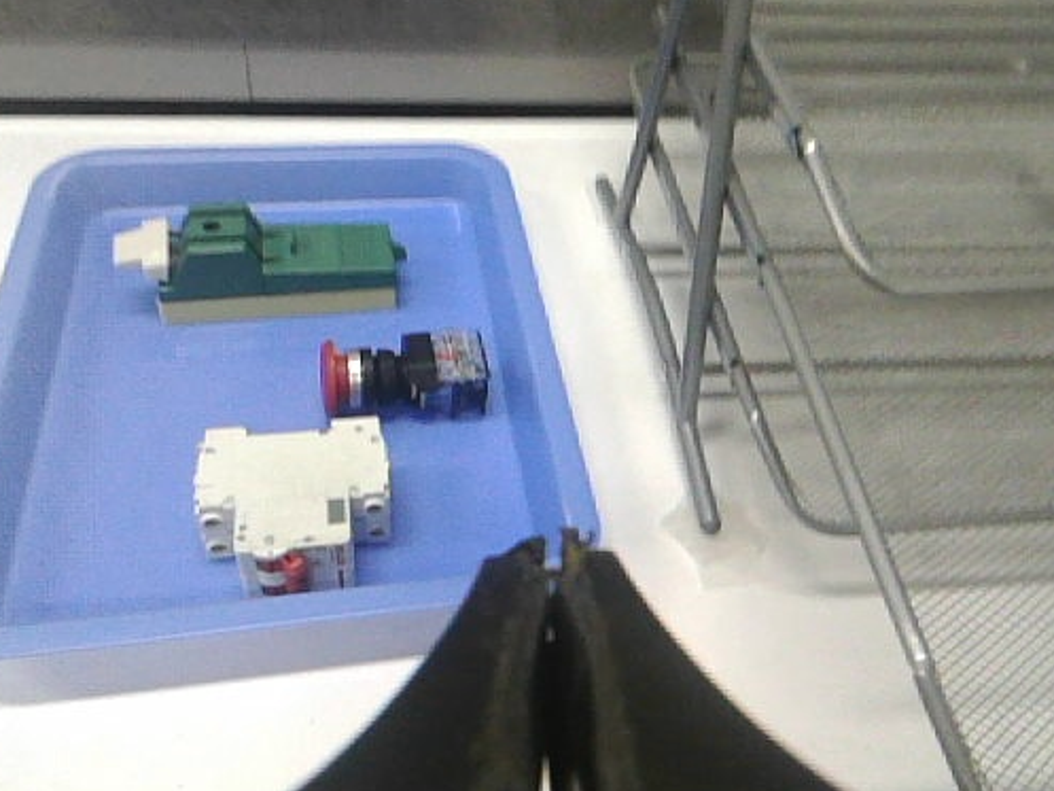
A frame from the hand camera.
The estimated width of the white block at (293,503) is seventy-six millimetres.
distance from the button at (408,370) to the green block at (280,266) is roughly ninety-five millimetres
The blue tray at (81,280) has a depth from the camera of five hundred forty-one millimetres.
